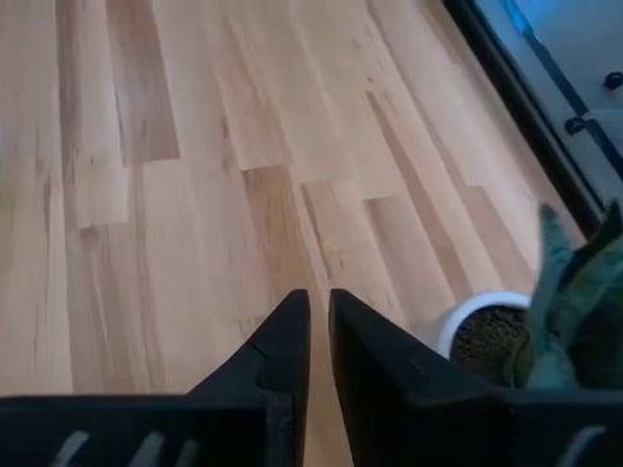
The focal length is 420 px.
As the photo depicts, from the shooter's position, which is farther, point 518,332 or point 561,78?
point 561,78

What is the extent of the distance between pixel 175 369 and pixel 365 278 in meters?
0.145

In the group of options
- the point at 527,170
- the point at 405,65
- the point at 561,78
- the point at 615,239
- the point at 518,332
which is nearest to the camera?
the point at 615,239

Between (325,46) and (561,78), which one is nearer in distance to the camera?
(325,46)

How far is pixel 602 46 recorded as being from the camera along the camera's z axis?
7.082ft

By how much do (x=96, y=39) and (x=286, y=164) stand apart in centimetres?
21.3

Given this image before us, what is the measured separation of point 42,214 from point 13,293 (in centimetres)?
5.9

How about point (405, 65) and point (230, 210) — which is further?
point (405, 65)

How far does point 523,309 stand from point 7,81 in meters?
0.416

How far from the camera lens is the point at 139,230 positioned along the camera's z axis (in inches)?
11.56

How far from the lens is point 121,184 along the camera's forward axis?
30.7 cm

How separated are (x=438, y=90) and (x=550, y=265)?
324 mm

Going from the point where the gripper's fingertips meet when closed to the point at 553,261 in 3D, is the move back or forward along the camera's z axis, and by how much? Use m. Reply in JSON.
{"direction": "forward", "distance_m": 0.028}

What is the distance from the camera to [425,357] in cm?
6.9

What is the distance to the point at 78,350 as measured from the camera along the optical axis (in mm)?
250

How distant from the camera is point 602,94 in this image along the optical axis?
197.8cm

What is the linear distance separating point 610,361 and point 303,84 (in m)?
0.318

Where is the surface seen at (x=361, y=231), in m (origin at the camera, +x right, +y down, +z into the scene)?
(0.038, -0.001, 0.330)

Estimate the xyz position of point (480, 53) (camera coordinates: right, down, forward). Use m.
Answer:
(0.178, -0.190, 0.454)

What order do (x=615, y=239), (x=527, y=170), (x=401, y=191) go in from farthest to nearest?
1. (x=527, y=170)
2. (x=401, y=191)
3. (x=615, y=239)

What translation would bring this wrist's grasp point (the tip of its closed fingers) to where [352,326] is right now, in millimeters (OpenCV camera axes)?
(4, -1, -27)

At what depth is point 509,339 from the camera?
23.5 centimetres

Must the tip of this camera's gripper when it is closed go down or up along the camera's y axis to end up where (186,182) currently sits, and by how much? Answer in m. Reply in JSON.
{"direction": "up", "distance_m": 0.059}

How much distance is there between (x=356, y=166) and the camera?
35.8 centimetres

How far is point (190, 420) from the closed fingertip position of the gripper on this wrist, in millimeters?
77

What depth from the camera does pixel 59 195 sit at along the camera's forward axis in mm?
294

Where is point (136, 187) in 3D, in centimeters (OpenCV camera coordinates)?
(-13.2, -3.5, 30.9)
